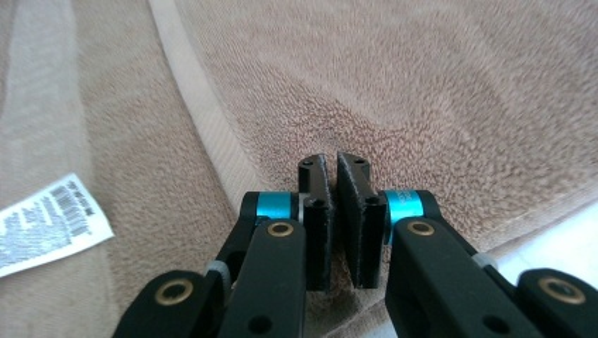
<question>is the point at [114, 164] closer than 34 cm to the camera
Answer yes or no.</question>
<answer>yes</answer>
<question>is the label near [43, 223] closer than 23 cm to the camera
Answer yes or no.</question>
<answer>yes</answer>
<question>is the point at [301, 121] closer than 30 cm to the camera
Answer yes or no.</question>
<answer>yes</answer>
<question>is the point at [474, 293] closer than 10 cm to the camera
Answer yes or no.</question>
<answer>yes</answer>
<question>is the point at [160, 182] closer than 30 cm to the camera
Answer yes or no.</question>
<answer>yes</answer>
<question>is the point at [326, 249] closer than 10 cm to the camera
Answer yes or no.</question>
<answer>yes</answer>
